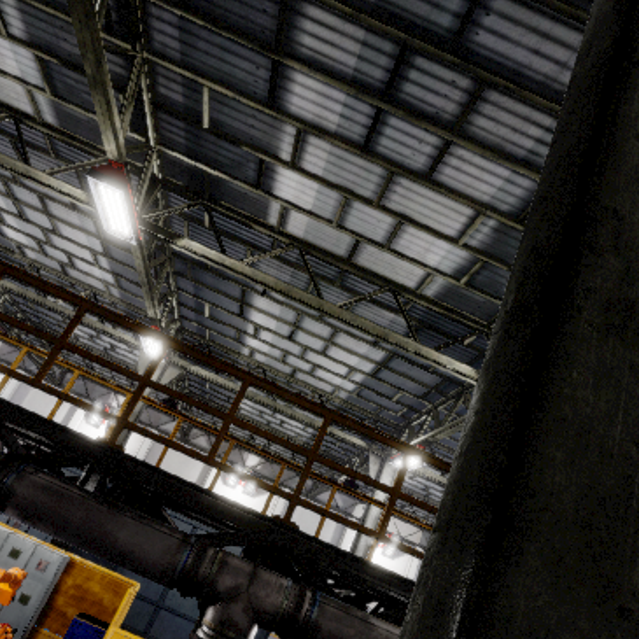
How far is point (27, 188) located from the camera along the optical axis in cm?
1295

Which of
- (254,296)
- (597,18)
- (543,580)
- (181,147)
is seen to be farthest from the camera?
(254,296)

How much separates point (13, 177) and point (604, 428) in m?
14.1

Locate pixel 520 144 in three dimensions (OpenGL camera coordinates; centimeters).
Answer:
(240, 208, -686)

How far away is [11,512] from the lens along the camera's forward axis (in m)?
4.90

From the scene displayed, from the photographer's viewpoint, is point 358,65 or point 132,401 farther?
point 358,65

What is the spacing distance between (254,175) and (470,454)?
8.39 m

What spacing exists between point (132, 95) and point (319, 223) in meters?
3.52

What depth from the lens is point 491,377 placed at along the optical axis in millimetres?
1724

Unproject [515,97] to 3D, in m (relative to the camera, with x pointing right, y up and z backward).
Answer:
(2.16, 2.44, -6.36)

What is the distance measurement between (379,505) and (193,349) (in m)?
5.32

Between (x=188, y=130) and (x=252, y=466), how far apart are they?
80.9ft

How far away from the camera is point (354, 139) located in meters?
7.82

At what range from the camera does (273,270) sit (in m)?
11.9

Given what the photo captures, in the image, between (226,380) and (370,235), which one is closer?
(370,235)

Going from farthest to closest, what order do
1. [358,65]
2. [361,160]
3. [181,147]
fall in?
[181,147] > [361,160] > [358,65]

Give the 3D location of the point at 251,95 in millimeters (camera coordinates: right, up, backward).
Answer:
(-951, 3060, -7865)

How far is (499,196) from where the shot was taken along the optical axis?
25.3 ft

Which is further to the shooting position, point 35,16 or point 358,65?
point 35,16

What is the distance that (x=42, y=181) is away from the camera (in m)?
9.94

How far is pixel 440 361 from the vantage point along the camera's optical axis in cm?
1005

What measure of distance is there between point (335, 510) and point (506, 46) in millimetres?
28279

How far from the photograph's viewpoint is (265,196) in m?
9.65
